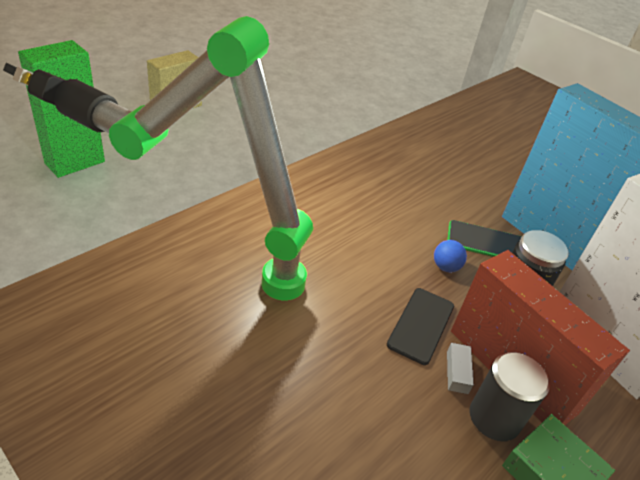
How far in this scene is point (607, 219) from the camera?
0.827 m

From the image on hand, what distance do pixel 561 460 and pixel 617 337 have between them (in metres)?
0.238

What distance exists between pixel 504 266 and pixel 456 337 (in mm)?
159

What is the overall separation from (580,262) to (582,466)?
307 millimetres

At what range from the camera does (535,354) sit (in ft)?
2.577

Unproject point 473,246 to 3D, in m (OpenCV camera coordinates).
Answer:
(0.287, 0.012, 1.072)

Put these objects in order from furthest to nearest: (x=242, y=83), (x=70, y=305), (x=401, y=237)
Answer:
1. (x=401, y=237)
2. (x=70, y=305)
3. (x=242, y=83)

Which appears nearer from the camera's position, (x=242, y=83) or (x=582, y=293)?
(x=242, y=83)

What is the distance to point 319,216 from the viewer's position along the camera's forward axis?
1093 millimetres

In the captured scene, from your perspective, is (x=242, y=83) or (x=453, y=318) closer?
(x=242, y=83)

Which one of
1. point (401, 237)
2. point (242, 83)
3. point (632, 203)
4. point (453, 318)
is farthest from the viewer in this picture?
point (401, 237)

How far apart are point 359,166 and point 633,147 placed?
1.726 ft

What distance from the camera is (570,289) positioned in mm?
918

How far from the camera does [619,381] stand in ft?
2.905

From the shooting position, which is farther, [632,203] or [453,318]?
[453,318]

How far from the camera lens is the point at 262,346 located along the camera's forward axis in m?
0.854

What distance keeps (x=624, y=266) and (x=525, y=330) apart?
0.598 ft

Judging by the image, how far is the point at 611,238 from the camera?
83.0 cm

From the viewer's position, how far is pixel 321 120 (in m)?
2.605

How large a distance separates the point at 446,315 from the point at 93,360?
542 mm

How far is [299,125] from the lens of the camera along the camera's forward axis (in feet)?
8.366

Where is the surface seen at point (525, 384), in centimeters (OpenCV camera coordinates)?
(26.1, 18.3, 72.7)

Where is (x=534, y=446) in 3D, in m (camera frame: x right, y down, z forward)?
(0.277, 0.267, 0.741)
